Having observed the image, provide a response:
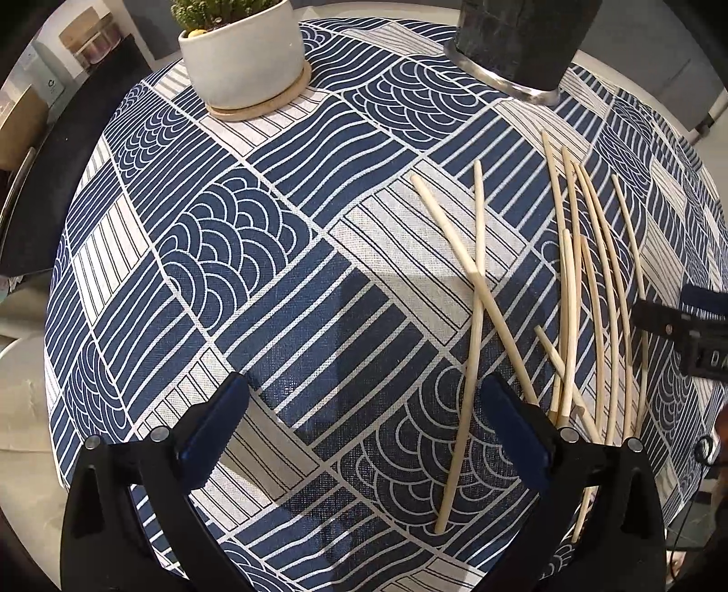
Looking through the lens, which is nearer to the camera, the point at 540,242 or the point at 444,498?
the point at 444,498

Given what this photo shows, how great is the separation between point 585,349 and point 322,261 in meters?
0.14

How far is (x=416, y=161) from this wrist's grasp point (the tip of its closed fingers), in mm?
111

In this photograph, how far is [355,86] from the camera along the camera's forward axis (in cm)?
15.2

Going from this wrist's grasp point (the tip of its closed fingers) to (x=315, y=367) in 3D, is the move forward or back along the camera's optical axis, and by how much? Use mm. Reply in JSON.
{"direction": "back", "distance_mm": 18}

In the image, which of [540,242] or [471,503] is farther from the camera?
[540,242]

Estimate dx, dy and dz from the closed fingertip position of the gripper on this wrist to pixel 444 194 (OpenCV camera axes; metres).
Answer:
(0.042, -0.086, 0.000)

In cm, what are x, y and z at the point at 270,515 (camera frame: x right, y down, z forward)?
(-4.3, 10.1, 9.5)

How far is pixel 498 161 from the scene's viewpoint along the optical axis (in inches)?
5.38

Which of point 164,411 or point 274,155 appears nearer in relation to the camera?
point 164,411

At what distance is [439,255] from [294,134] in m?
0.11

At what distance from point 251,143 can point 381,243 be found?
10.4 centimetres

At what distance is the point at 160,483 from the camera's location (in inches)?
1.66

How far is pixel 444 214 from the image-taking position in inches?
5.05

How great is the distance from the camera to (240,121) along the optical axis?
5.83 inches

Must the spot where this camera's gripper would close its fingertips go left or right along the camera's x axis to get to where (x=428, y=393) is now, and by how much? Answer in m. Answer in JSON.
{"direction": "right", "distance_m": 0.028}

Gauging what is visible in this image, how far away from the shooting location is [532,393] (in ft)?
0.35

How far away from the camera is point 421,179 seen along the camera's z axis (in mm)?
133

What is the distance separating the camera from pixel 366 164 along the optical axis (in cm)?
13.5

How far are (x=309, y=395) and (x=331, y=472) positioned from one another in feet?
0.12

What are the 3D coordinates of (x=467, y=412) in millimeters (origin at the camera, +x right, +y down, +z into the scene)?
(45, 50, 107)

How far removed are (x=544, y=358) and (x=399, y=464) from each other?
0.08m

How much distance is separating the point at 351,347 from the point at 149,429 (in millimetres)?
121

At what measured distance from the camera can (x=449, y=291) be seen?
11.9 cm

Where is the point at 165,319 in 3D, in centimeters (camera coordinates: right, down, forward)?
(-10.1, 1.2, 11.7)
